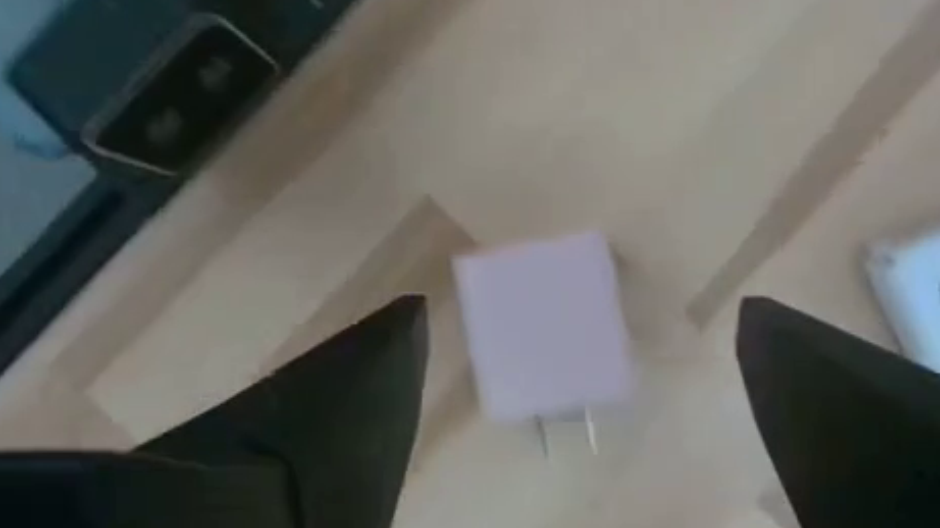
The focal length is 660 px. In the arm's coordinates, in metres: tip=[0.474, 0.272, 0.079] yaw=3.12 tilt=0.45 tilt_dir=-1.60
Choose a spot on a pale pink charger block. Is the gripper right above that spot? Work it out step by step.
Pale pink charger block: pixel (541, 290)
Where the gripper would land: (563, 300)
Offset right in the image ≈ -0.005 m
Offset up in the image ≈ 0.003 m
Image right, in the arm's axes = (cos(yaw), sin(yaw)) = (cos(3.12), sin(3.12)) = (-1.000, 0.022)
Image up, in the arm's axes = (-sin(yaw), cos(yaw)) = (-0.022, -1.000)
Move = offset right × image right + offset up × image up = -0.005 × (-1.000, 0.022) + 0.003 × (-0.022, -1.000) = (0.005, -0.003) m
Goal = tip + move = (0.474, 0.272) + (0.005, -0.003) = (0.479, 0.269) m
Distance to move = √(0.005² + (-0.003)²) = 0.006 m
Lined up (within 0.02 m)? 0.006 < 0.02, so yes
